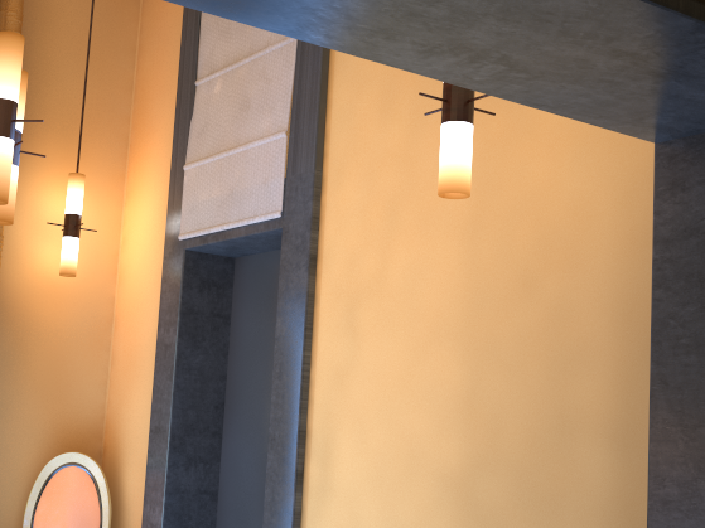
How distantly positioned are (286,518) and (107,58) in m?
2.95

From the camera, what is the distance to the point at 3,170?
10.9 feet

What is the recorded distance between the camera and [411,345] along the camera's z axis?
3943 mm

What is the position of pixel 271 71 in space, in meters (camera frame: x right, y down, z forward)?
(-0.36, -0.85, 4.90)

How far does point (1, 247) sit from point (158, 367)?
38.9 inches

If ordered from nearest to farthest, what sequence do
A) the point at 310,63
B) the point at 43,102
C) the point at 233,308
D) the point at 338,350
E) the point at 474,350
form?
the point at 474,350 < the point at 338,350 < the point at 310,63 < the point at 233,308 < the point at 43,102

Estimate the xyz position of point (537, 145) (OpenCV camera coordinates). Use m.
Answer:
(0.58, -0.37, 3.59)

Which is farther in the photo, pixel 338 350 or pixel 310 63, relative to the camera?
pixel 310 63

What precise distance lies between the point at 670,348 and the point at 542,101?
2.28ft

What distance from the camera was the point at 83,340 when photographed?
5831 millimetres

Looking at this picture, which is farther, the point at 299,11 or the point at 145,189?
the point at 145,189

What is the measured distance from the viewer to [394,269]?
4083mm

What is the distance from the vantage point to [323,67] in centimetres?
459

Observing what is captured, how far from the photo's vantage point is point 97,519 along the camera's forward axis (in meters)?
5.47

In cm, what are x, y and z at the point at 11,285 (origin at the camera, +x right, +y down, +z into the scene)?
(-175, 11, 562)

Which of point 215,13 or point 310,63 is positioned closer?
point 215,13

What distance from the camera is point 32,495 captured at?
548cm

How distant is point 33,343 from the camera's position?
5.66 m

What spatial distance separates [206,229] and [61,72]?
1452mm

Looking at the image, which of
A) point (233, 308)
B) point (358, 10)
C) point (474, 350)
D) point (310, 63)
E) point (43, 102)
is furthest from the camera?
point (43, 102)

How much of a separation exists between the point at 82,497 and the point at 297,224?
6.44ft

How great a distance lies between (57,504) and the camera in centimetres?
545

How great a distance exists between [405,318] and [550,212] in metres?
0.73
